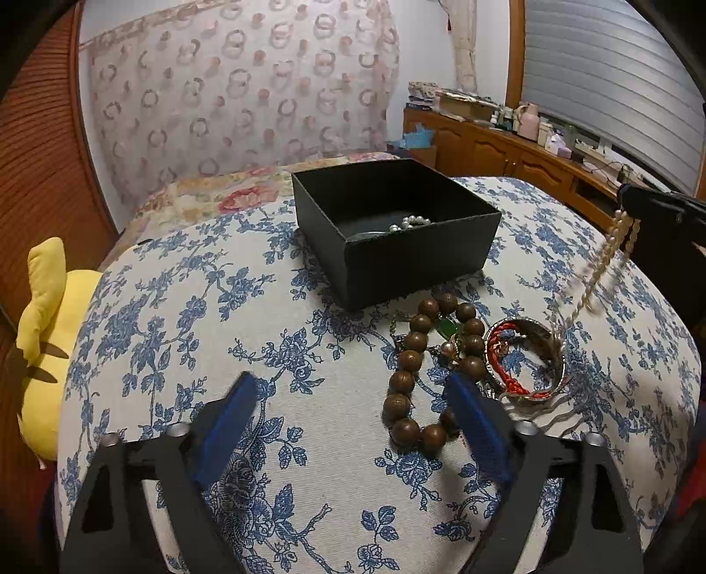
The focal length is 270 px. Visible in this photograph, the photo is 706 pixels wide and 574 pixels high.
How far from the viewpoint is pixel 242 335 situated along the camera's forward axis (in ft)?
0.549

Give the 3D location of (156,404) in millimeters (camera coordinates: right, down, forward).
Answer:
(-122, 64, 127)

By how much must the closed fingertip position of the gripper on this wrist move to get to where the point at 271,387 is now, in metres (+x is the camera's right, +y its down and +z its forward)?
(-0.045, 0.014, 0.011)

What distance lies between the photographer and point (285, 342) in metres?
0.164

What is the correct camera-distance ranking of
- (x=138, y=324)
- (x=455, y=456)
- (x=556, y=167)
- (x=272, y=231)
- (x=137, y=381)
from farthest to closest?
(x=556, y=167)
(x=272, y=231)
(x=138, y=324)
(x=137, y=381)
(x=455, y=456)

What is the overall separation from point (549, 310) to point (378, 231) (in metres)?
0.172

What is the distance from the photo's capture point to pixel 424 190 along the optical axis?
0.251 meters

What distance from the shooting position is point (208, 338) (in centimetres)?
16.5

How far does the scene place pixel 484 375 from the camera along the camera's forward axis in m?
0.137

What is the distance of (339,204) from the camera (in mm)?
252

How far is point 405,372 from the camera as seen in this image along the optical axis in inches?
5.34

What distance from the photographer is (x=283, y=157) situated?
5.918 ft

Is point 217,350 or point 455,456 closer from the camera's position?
point 455,456

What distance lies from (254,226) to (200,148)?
1.852m

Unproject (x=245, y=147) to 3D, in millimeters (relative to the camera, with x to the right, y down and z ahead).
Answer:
(-776, -1105, 1633)

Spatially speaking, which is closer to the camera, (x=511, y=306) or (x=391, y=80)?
(x=511, y=306)

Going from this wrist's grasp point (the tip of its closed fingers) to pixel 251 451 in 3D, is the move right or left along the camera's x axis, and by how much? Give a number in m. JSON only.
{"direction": "left", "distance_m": 0.051}

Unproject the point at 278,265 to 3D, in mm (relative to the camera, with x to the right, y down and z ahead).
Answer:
(-61, -29, 218)

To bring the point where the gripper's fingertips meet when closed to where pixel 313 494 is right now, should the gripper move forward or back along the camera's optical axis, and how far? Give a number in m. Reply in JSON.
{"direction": "back", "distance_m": 0.029}

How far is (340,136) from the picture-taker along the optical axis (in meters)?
1.833

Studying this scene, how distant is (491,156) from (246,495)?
1.745 metres

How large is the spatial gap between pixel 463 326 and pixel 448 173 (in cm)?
187.3

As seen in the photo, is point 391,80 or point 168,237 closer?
point 168,237

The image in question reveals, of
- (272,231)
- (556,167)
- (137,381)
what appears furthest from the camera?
(556,167)

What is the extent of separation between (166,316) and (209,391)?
0.086 meters

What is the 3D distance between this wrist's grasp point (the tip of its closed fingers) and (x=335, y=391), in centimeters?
2.0

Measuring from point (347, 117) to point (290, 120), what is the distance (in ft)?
1.431
